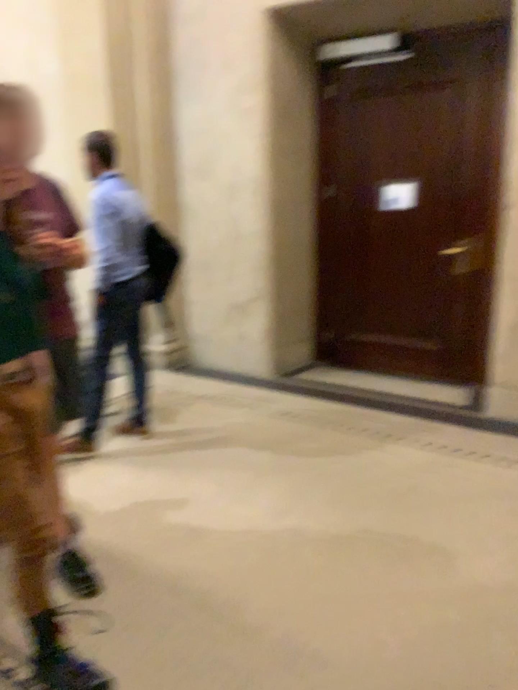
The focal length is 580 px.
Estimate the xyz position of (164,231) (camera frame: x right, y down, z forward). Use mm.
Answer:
(-811, -945, 4938)

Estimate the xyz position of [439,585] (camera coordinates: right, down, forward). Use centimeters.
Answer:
(67, 91, 218)

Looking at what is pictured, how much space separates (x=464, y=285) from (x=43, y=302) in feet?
10.7

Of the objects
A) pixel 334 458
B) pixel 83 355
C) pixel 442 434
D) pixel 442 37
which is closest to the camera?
pixel 83 355

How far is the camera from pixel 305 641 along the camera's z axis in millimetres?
1912

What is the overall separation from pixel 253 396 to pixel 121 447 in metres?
1.17

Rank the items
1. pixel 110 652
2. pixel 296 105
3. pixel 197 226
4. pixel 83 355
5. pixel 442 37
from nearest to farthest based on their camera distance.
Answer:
pixel 110 652, pixel 83 355, pixel 442 37, pixel 296 105, pixel 197 226

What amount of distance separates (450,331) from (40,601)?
3.53 m

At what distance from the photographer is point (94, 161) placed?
3156 mm

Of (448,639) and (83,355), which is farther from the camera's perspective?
(83,355)

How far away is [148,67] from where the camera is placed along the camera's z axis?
4.52 metres

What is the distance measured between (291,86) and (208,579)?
3582mm

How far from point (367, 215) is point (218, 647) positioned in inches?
137

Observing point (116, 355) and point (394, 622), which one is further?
point (116, 355)

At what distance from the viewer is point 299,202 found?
15.2 ft

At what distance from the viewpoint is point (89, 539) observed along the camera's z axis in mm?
2502

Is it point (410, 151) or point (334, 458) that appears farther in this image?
point (410, 151)

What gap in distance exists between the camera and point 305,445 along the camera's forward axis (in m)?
3.42

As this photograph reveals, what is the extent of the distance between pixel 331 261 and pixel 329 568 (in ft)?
9.90

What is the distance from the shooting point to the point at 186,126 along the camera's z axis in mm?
4582

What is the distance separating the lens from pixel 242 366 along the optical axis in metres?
4.89

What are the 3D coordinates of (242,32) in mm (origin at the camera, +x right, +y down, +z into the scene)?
(-124, -2228, 4168)

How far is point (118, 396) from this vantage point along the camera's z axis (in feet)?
11.4
